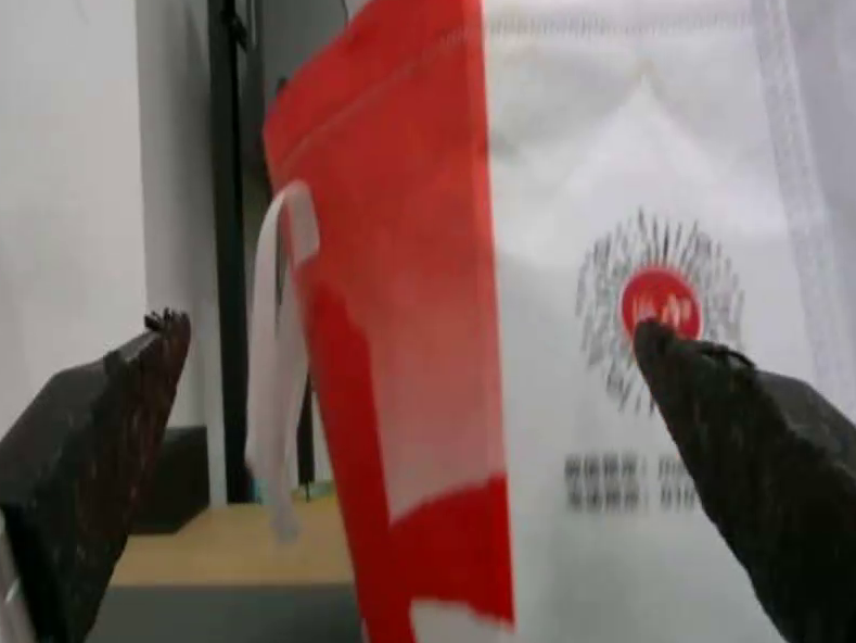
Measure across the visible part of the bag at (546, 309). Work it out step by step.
Actual size ~ 19.8 cm
Endpoints: (256, 292), (851, 327)
Apparent size = sqrt((851 - 256)**2 + (327 - 292)**2) = 596 px
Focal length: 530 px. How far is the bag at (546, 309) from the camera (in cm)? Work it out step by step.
Depth = focal length * actual size / apparent size = 530 * 19.8 / 596 = 17.6 cm
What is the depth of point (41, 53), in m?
0.869
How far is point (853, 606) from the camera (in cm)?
7.2
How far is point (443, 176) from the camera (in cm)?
17.3
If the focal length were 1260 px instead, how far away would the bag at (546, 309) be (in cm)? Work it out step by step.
Depth = focal length * actual size / apparent size = 1260 * 19.8 / 596 = 41.9 cm
